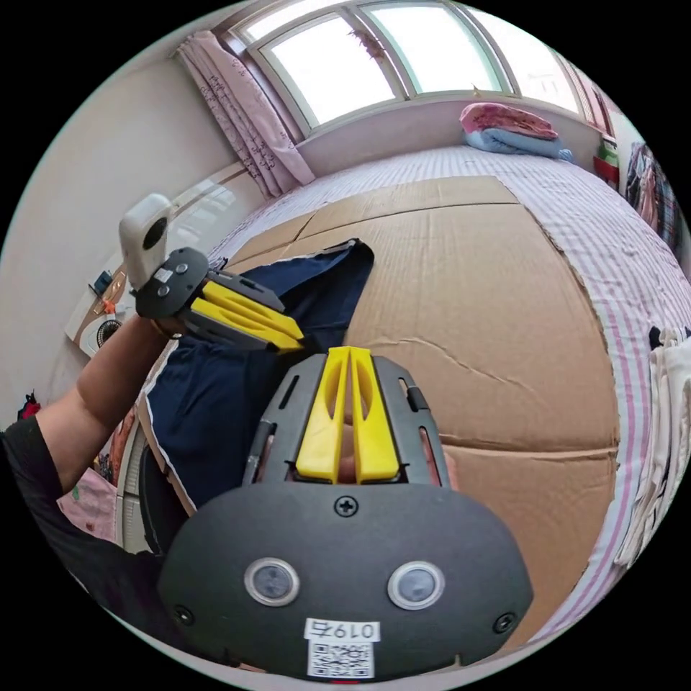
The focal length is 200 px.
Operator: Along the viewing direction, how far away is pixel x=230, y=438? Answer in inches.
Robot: Approximately 12.4 in.
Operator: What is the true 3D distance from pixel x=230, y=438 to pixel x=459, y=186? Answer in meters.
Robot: Approximately 0.971 m.
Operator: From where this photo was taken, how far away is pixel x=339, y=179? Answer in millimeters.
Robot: Approximately 1303 mm.
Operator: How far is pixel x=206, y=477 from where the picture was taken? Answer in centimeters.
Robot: Approximately 29.1 cm.
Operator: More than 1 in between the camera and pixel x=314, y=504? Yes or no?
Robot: Yes.
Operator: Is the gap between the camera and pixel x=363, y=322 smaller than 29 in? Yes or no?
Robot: Yes.
